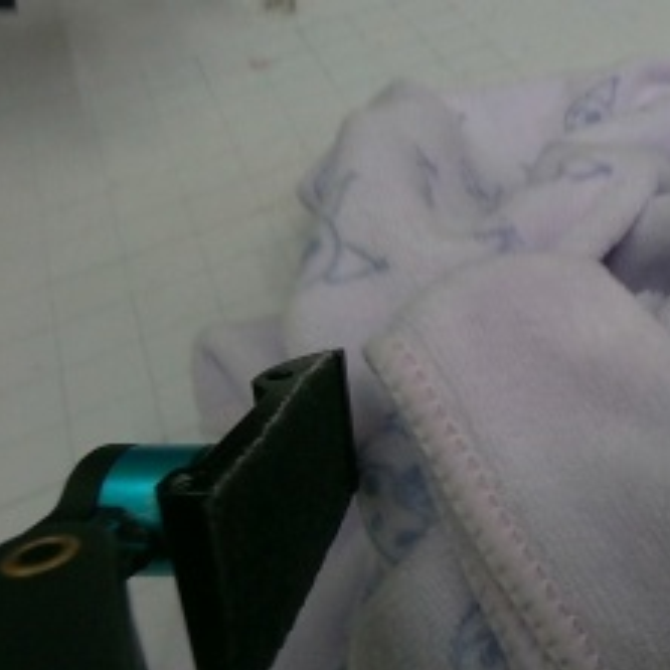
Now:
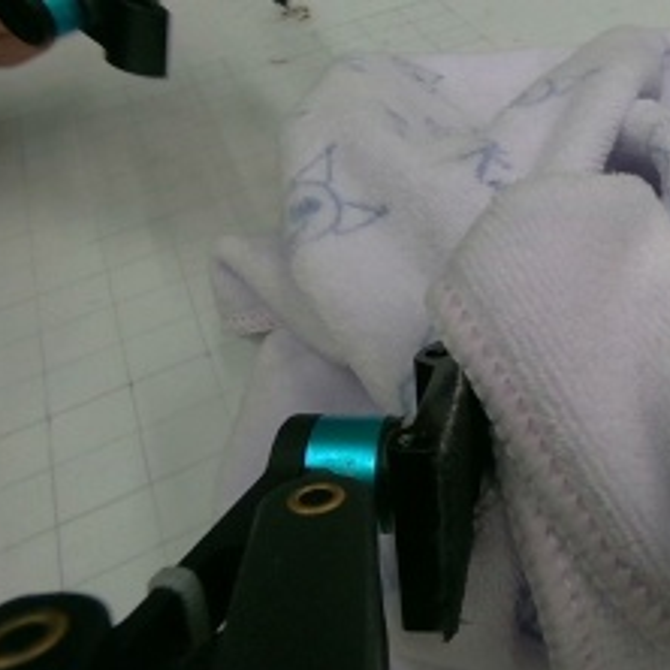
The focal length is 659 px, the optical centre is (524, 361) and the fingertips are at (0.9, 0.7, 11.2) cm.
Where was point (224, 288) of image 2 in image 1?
[205, 380]
